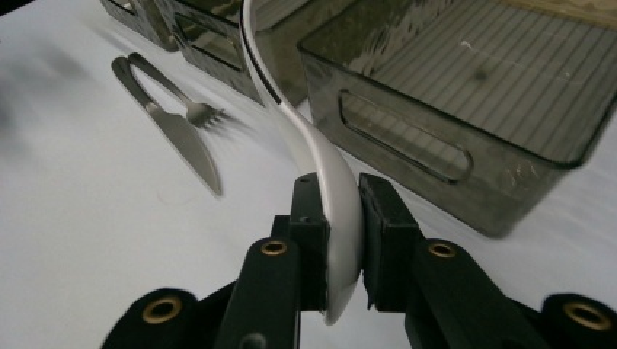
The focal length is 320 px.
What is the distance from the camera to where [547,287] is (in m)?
0.164

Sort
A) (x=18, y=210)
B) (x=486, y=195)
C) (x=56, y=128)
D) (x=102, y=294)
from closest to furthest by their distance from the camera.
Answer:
(x=486, y=195), (x=102, y=294), (x=18, y=210), (x=56, y=128)

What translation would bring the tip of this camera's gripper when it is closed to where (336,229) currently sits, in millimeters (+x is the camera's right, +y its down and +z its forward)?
(-2, 7, -32)

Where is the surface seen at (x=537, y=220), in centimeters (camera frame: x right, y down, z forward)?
(13.7, 2.7, 18.8)

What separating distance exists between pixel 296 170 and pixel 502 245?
5.38 inches

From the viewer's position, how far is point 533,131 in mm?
223

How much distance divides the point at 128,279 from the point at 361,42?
231 millimetres

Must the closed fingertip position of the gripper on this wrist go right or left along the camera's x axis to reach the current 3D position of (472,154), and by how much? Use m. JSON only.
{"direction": "right", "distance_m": 0.070}

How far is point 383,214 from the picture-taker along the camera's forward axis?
76 millimetres

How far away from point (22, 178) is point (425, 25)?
0.388m

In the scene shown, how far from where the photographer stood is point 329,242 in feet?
0.258

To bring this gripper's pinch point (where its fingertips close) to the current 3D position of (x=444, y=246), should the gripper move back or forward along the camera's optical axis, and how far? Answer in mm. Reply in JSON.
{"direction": "back", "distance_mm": 42}

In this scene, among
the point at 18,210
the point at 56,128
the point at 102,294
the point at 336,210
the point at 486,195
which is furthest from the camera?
the point at 56,128

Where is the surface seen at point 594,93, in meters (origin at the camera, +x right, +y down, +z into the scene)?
(0.214, -0.060, 0.235)

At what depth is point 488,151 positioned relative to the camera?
0.144 meters

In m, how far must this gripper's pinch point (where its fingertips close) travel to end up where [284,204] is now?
0.105

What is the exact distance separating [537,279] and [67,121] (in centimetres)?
39.3

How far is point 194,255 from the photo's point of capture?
0.203m

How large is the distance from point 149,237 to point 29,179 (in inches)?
5.58

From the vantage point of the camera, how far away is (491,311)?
0.051 metres

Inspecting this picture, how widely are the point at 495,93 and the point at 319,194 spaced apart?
0.225 metres

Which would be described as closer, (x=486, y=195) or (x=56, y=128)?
(x=486, y=195)

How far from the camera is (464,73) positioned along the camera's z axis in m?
0.264

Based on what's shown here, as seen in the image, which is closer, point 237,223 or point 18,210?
point 237,223

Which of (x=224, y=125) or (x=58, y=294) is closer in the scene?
(x=58, y=294)

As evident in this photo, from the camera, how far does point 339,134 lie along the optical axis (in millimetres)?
221

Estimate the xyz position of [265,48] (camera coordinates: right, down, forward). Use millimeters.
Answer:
(-28, -83, 209)
